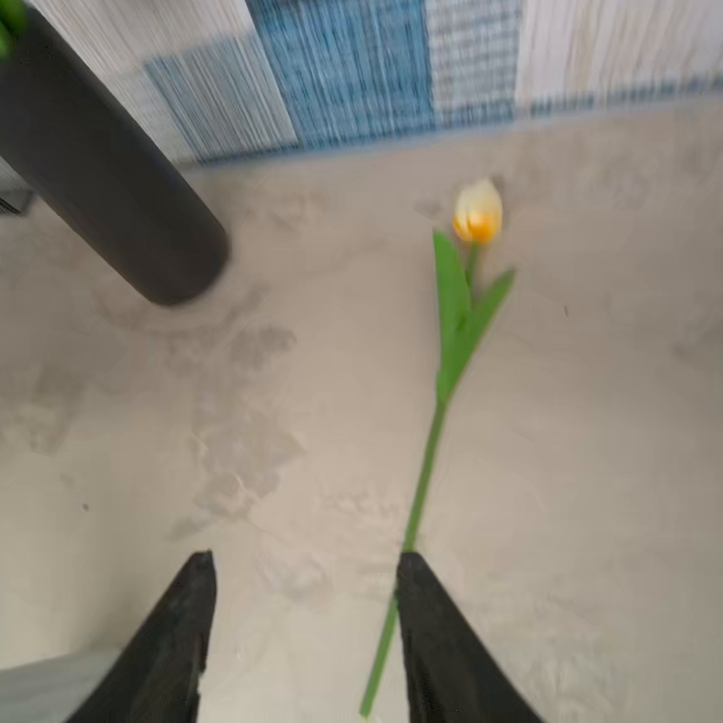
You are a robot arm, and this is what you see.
<question>Compared with panning right, does panning the camera left carry more or less chance of the black vase blocking the middle of the view?
(A) less
(B) more</question>
<answer>(B)</answer>
<question>If this photo were printed and then turned round through a full circle, which side would the black vase be on, right or left?
(A) left
(B) right</question>
<answer>(A)</answer>
